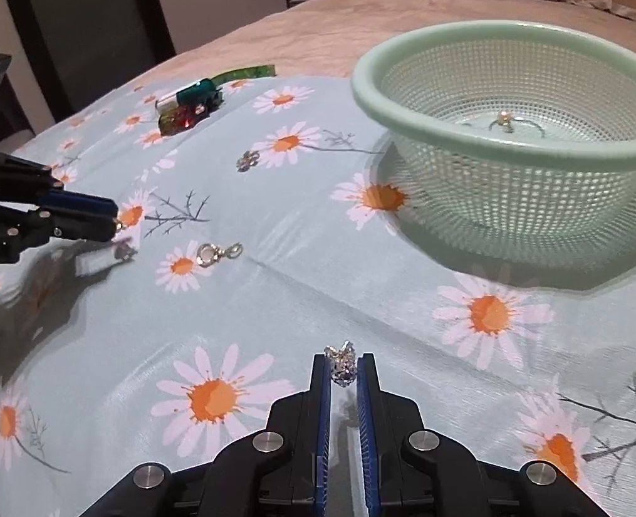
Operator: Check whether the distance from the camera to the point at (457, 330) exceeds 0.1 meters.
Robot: yes
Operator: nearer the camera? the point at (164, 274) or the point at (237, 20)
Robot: point at (164, 274)
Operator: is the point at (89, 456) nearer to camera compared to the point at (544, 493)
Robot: no
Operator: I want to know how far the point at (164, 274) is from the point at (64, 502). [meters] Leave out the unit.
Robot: 0.149
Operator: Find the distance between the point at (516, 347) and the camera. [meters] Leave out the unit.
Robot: 0.147
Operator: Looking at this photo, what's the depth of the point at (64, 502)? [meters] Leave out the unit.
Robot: 0.127
